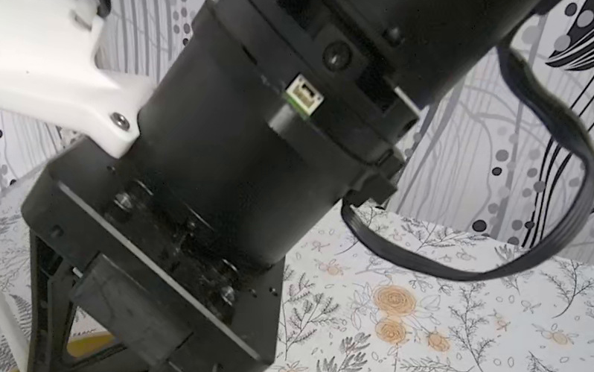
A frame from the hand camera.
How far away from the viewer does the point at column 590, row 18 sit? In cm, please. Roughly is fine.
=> ~54 cm.
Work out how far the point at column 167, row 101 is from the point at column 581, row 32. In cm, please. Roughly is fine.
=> ~52 cm.
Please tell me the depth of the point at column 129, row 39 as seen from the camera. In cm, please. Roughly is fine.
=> ~69 cm.
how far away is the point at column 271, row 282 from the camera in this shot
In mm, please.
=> ~138 mm.
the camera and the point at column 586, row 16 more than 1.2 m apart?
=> No.
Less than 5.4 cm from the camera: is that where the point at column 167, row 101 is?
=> No.
